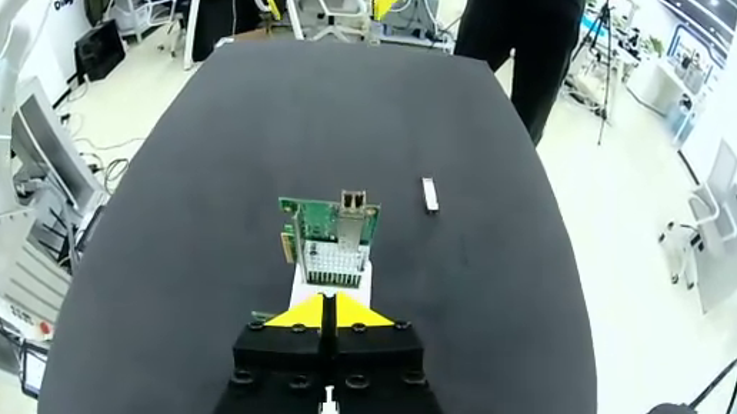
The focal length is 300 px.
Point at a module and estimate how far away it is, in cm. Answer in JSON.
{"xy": [326, 239], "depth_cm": 21.4}
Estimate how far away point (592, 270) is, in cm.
108.2
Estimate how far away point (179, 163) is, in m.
0.408
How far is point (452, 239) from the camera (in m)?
0.338
